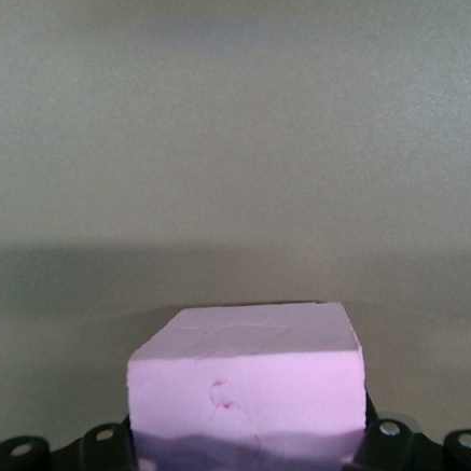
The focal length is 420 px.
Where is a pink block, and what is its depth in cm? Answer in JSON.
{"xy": [247, 395], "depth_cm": 10.5}
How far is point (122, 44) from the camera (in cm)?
17.6
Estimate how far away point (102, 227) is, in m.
0.186
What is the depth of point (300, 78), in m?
0.175
